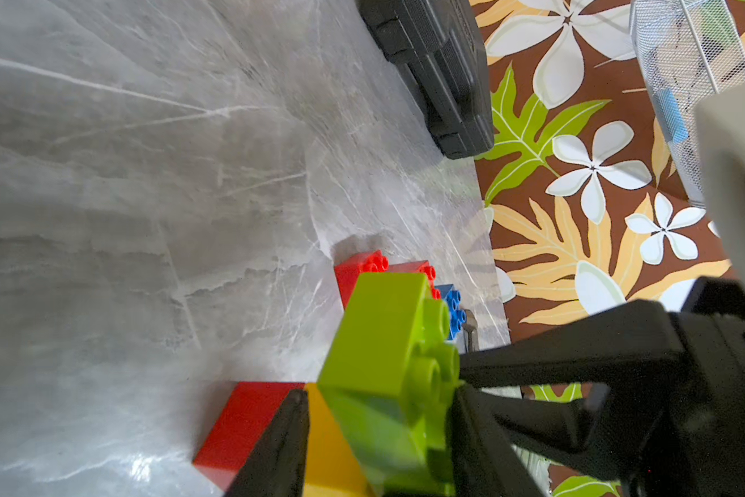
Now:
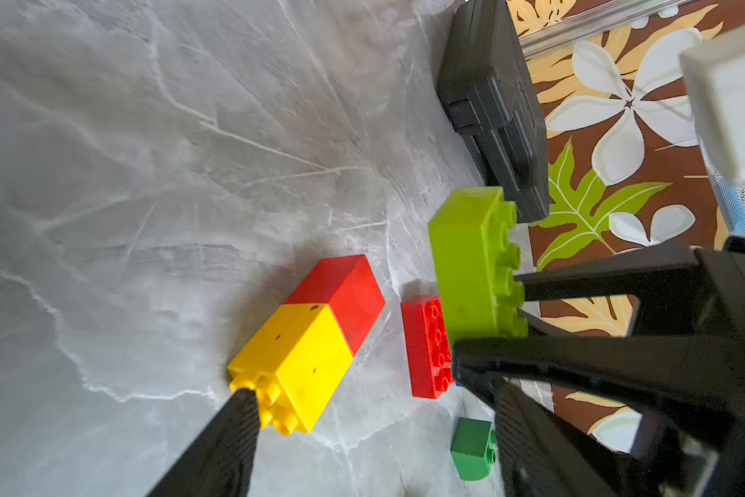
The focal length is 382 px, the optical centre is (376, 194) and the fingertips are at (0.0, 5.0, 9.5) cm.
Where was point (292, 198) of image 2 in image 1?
[150, 154]
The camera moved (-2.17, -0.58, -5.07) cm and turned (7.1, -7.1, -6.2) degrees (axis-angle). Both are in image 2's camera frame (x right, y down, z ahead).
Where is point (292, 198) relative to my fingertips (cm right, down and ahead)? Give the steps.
Match in image 1: (150, 154)
Lens distortion: small
With the camera's turn undone = (150, 154) rotated by (-7.1, 7.1, 6.2) degrees = (214, 182)
Parallax in x = 214 - 292 = -78 px
Pixels from centre = 214 - 376 = -162 px
Depth = (focal length * move right - pixels from centre * move ahead) / parallax = (382 * (-2.17) - (-162) * (-5.07)) / (-78) = (-828.94 - 821.34) / (-78) = -1650.28 / (-78) = 21.2 cm
Right of the camera = (x - centre x) * depth / focal length = (292 - 376) * 21.2 / 382 = -4.7 cm
Down from the camera = (y - centre y) * depth / focal length = (198 - 194) * 21.2 / 382 = 0.2 cm
Offset = (right, down, depth) - fingertips = (-4.7, 0.2, 21.2) - (0.0, 5.0, 9.5) = (-4.7, -4.8, 11.7) cm
Between the fingers? no
